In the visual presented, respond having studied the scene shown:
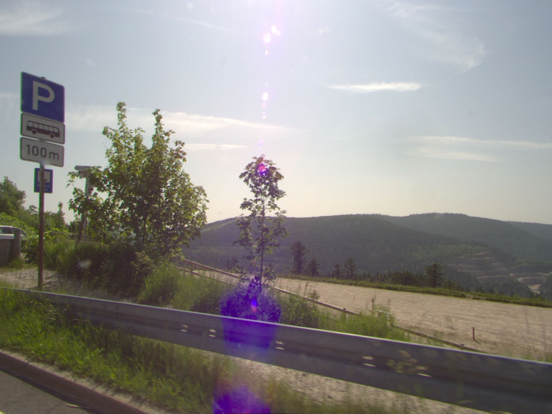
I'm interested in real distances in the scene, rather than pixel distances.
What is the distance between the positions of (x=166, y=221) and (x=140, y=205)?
0.76 m

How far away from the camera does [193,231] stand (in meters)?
10.1

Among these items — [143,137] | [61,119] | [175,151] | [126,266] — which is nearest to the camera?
[61,119]

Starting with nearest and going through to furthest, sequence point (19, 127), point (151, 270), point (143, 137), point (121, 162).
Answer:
1. point (19, 127)
2. point (151, 270)
3. point (121, 162)
4. point (143, 137)

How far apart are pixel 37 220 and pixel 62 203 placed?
8487mm

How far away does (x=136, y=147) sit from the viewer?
9099mm

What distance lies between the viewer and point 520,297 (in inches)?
1575

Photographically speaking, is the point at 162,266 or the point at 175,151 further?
the point at 175,151

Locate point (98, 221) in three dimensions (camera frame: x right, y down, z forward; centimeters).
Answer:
(-521, 40, 960)

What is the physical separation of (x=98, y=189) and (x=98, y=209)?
0.75 metres

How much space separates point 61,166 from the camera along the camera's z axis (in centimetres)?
499

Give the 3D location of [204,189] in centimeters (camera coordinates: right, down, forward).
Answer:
(-240, -57, 1112)

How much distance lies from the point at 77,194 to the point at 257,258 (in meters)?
4.97

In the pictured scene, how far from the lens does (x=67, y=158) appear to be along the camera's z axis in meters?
5.06

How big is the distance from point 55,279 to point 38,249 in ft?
20.6

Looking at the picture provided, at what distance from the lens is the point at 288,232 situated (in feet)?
28.1

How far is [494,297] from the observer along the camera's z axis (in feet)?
134

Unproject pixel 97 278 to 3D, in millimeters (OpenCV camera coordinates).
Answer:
(-4041, 1556, 7372)

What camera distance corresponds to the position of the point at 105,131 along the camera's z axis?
29.6 feet

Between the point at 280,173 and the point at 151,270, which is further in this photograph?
the point at 280,173

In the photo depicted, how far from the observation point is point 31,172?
1229 centimetres

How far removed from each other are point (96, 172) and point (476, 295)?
4555 centimetres

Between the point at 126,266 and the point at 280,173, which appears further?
the point at 280,173
